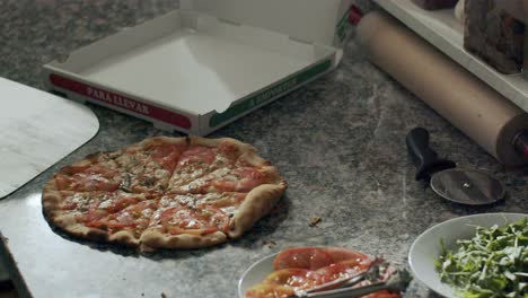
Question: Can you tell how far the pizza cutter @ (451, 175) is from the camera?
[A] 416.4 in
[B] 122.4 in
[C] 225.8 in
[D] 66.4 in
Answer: [D]

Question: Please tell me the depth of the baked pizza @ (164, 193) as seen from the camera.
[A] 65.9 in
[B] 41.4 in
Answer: [A]

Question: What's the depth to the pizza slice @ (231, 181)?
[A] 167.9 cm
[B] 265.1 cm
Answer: [A]

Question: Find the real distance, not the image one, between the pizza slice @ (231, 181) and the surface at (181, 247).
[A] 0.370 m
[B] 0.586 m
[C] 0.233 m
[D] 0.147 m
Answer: [D]

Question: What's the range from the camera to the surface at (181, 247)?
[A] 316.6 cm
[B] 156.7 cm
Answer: [B]

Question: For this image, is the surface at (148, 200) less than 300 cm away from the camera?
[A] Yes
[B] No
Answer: [A]

